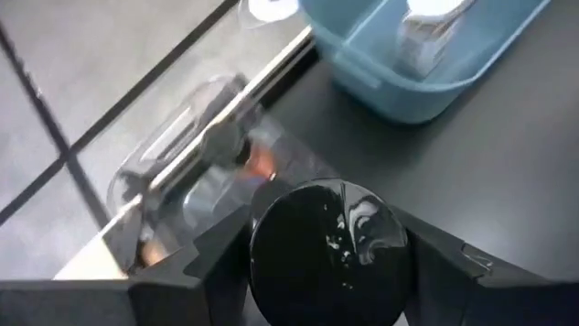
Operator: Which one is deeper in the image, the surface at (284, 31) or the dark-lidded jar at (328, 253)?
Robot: The surface at (284, 31)
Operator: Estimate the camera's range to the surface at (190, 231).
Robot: 370 millimetres
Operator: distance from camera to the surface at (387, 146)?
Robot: 341 millimetres
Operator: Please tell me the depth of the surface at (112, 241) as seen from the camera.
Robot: 373 millimetres
